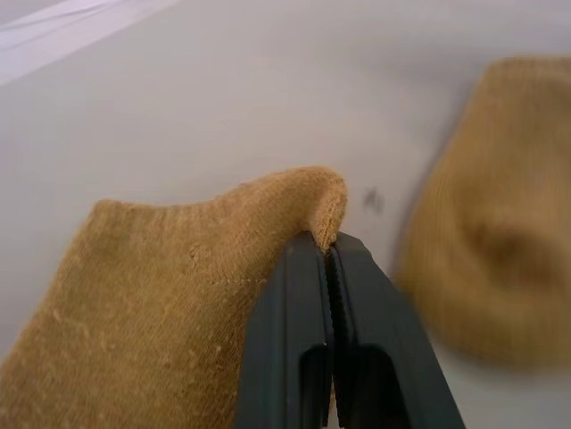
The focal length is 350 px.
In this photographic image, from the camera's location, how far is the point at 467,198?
11.4 centimetres

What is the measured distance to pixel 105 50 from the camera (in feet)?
0.614

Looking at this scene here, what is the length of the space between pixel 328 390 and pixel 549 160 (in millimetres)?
124

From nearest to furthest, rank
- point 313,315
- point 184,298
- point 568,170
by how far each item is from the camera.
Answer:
point 313,315, point 184,298, point 568,170

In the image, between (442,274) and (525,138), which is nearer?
(442,274)

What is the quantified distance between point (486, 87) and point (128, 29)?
0.635 ft

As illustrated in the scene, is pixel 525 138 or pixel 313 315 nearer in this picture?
pixel 313 315

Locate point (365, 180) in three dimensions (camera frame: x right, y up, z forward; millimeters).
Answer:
(28, 13, 124)

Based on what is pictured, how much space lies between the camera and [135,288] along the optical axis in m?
0.093

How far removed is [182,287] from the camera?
3.64 inches

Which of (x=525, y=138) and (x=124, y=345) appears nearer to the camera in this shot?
(x=124, y=345)

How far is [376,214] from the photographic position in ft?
0.370

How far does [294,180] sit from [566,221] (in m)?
0.085

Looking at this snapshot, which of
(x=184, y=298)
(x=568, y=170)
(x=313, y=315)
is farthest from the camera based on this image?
(x=568, y=170)

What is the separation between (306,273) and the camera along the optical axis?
0.072 meters

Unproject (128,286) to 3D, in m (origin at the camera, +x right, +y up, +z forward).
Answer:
(-0.042, -0.019, 0.094)

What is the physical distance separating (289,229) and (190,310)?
0.111ft

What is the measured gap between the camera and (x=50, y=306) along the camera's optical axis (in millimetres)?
85

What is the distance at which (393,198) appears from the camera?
118 millimetres

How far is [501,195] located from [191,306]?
103mm

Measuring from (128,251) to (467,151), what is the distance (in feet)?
0.398

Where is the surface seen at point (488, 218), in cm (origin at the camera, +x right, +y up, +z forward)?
(6.2, -0.1, 10.7)

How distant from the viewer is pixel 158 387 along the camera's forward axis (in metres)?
0.078
